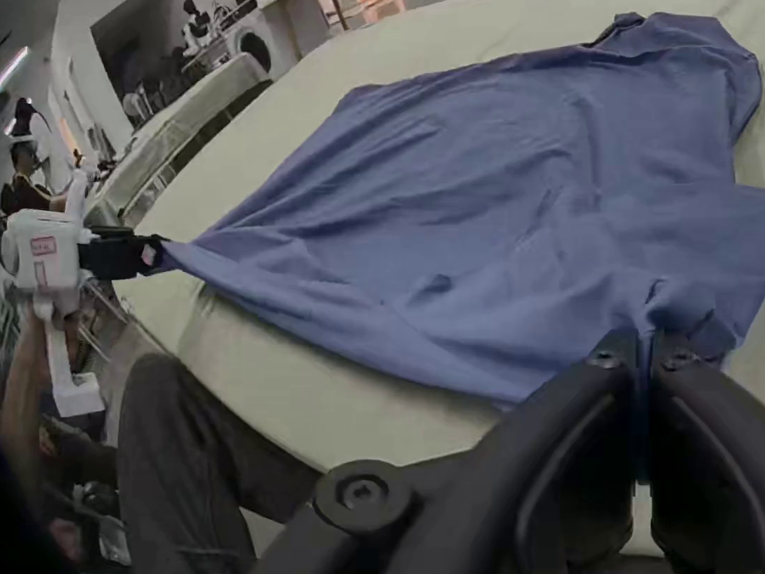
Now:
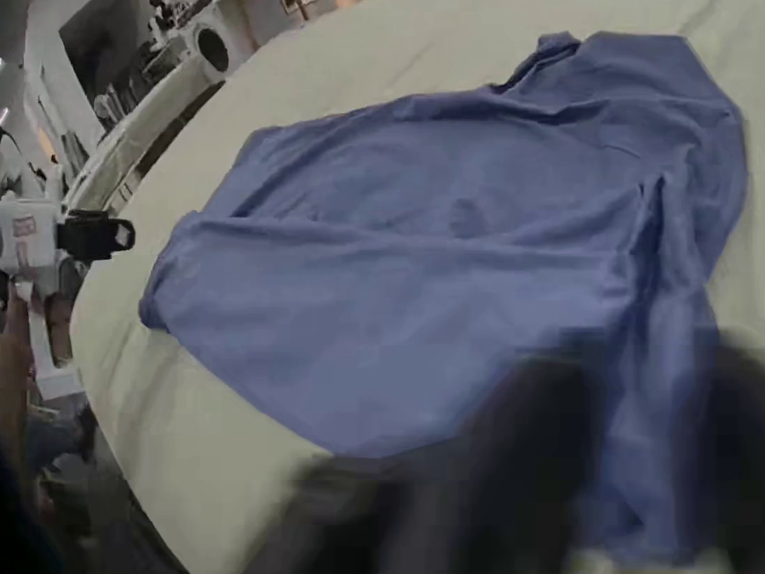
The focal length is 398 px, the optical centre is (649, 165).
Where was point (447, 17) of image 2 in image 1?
[519, 14]
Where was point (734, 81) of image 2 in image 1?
[752, 44]
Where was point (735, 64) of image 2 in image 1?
[753, 35]
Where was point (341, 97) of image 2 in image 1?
[438, 65]
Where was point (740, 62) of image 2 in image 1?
[756, 35]
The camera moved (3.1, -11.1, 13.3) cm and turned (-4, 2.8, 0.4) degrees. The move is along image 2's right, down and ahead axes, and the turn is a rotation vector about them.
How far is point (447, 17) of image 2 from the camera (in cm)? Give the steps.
Same point in image 1: (519, 14)
Lens distortion: too large to triangulate
Depth ≈ 56.8 cm
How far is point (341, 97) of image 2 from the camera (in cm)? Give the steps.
Same point in image 1: (438, 65)
Lens distortion: too large to triangulate
Depth ≈ 41.9 cm
